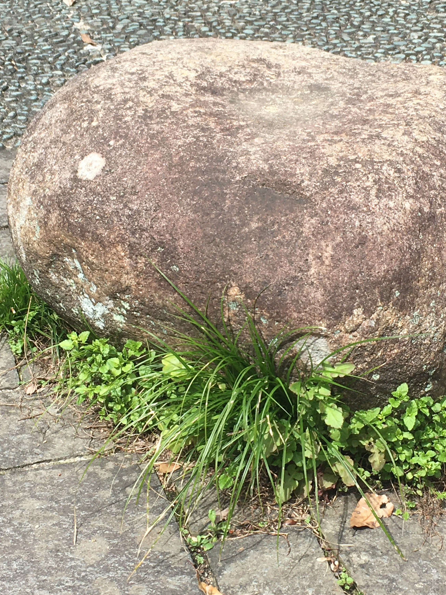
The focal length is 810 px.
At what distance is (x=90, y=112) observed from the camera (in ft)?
8.36

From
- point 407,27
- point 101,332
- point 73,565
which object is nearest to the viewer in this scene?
point 73,565

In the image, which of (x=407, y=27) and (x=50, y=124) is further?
(x=407, y=27)

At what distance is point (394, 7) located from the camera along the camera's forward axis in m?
5.92

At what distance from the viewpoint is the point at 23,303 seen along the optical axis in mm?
2990

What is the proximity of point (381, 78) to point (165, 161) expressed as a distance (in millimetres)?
909

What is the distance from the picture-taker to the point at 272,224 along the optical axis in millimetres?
2173

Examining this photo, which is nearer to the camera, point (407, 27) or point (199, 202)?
point (199, 202)

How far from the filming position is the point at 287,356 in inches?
86.3

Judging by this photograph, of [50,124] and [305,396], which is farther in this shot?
[50,124]

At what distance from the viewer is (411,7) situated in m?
5.94

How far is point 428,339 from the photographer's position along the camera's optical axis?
2.18 meters

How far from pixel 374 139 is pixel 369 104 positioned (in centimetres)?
30

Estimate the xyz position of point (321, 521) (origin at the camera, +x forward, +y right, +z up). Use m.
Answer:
(2.23, 0.27, -0.62)

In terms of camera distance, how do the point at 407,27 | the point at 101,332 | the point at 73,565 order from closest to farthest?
the point at 73,565 < the point at 101,332 < the point at 407,27

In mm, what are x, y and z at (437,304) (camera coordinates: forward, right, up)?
(2168, 580, -18)

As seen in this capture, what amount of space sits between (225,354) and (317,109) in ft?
2.90

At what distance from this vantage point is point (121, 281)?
237cm

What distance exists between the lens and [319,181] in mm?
2193

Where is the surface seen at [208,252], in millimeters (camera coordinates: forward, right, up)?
(2205, -38, 122)

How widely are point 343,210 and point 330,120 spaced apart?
1.52ft

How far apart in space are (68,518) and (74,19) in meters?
4.42

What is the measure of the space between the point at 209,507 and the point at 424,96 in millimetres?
1424
